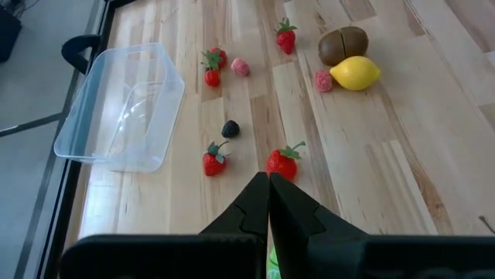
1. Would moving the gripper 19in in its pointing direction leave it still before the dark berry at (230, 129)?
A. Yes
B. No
B
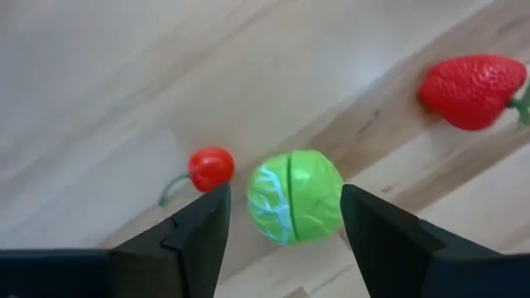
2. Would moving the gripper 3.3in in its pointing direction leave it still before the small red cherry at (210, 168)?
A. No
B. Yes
A
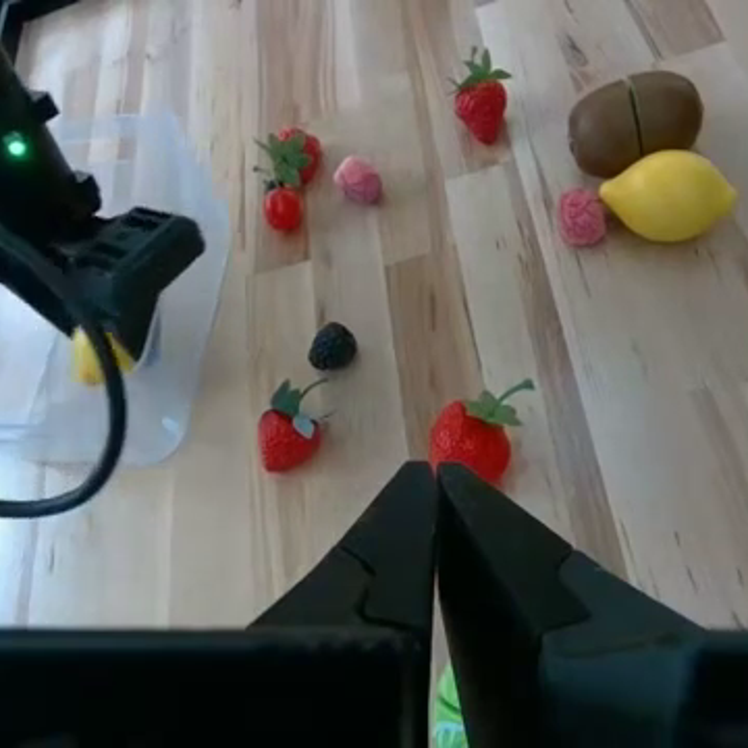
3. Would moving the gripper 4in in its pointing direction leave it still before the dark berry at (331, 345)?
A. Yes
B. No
A
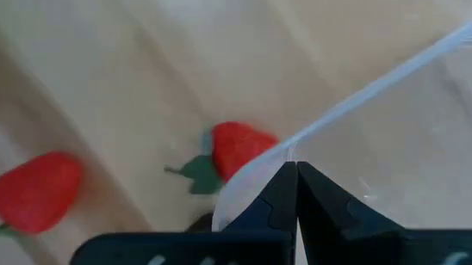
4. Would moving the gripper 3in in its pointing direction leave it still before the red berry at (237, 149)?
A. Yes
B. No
B
